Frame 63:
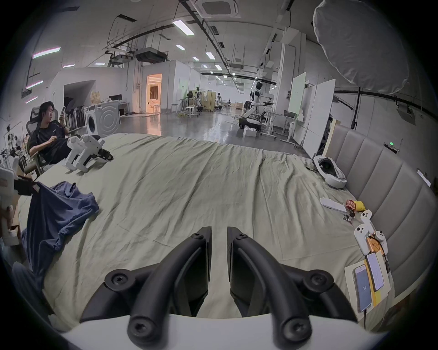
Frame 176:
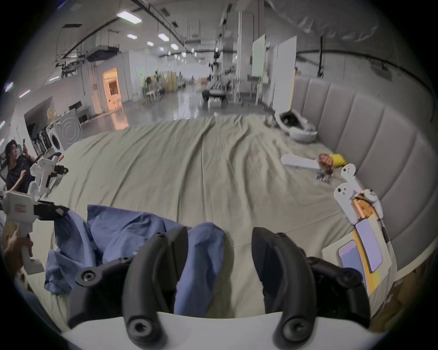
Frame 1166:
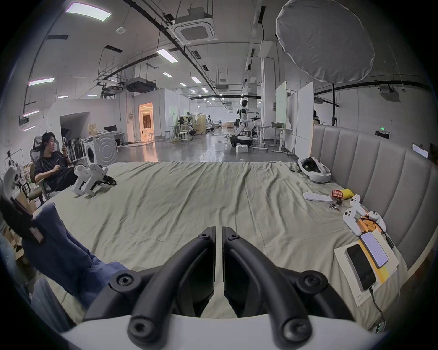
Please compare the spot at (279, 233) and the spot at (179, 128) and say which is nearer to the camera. the spot at (279, 233)
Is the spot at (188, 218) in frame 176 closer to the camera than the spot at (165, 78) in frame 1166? yep
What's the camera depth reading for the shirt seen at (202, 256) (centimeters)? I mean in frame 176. around 17.7 cm
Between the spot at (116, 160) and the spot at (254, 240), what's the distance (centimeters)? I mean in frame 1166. around 301.9 cm
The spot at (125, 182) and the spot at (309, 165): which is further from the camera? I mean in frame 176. the spot at (309, 165)
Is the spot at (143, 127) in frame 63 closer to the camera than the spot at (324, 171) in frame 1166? nope
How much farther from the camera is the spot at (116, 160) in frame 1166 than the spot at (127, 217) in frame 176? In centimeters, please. 198.1 cm
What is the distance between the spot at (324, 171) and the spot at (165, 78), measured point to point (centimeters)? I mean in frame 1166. around 816.1 cm
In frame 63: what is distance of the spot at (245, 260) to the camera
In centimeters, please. around 6.6 cm
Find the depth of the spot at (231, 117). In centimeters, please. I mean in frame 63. around 543.4 cm
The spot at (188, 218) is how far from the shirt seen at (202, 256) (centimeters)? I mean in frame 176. around 9.2 cm
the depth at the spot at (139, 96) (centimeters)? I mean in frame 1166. around 557.2 cm
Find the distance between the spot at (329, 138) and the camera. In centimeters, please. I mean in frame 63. around 74.8 cm
